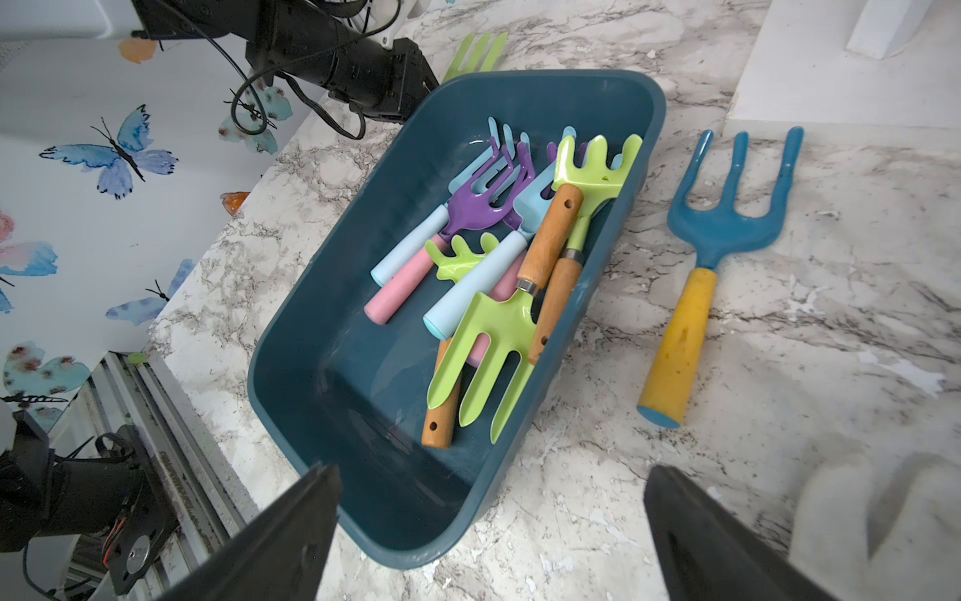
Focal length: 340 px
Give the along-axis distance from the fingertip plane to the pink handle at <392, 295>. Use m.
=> ~0.219 m
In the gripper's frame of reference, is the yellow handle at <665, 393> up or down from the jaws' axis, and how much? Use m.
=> 0.049 m down
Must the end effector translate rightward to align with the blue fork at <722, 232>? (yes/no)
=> Yes
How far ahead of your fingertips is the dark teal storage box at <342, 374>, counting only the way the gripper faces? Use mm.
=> ~204 mm
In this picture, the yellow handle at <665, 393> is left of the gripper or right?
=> Right
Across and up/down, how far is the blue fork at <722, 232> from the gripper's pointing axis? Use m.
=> 0.167 m right and 0.020 m up
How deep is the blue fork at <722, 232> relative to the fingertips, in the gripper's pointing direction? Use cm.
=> ~17.1 cm
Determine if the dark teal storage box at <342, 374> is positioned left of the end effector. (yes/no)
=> Yes
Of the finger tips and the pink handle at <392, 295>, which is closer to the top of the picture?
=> The pink handle at <392, 295>
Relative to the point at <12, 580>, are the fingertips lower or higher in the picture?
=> Higher
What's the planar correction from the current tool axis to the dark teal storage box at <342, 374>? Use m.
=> 0.142 m left and 0.125 m down
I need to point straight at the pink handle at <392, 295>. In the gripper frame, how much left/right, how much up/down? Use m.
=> 0.087 m left and 0.050 m down
